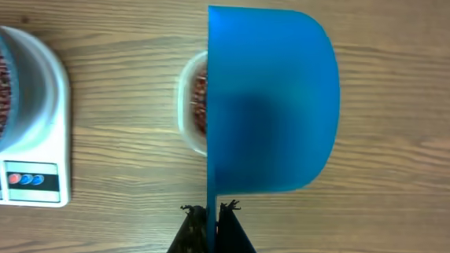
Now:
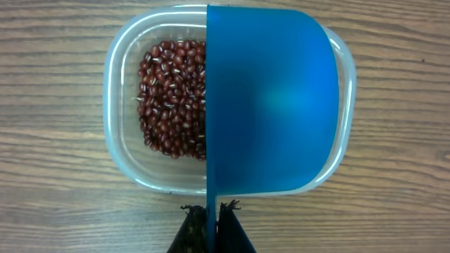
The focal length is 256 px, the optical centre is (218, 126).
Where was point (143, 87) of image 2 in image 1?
[195, 96]
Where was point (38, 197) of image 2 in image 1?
[123, 173]
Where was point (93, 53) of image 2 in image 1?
[162, 75]
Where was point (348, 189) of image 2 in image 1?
[343, 169]
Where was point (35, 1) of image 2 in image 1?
[128, 46]
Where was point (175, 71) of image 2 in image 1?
hidden
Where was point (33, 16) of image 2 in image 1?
[126, 55]
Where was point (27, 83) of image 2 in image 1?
[120, 97]
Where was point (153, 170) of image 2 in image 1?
[205, 145]
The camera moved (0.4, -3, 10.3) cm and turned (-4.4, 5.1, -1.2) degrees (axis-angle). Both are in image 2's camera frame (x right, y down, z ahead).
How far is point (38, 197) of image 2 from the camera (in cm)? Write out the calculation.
Same point in image 1: (123, 173)
Lens distortion: small
With the camera's turn undone = (123, 173) rotated by (4.4, -5.1, 1.2) degrees = (97, 152)
Disparity in x = 97 − 38 = 59 px
Pixels from centre = 97 − 218 = -121 px
Depth = (focal length × move right − pixels from centre × move ahead) ÷ disparity = (256 × 0.4 − (-121) × 10.3) ÷ 59 = (102.4 − (-1246.3)) ÷ 59 = 1348.7 ÷ 59 = 22.9 cm
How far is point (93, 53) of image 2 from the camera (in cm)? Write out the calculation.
Same point in image 1: (162, 75)
Lens distortion: small
With the camera's turn undone = (162, 75) rotated by (4.4, -5.1, 1.2) degrees = (138, 51)
Disparity in x = 138 − 93 = 45 px
Pixels from centre = 138 − 218 = -80 px
Depth = (focal length × move right − pixels from centre × move ahead) ÷ disparity = (256 × 0.4 − (-80) × 10.3) ÷ 45 = (102.4 − (-824)) ÷ 45 = 926.4 ÷ 45 = 20.6 cm
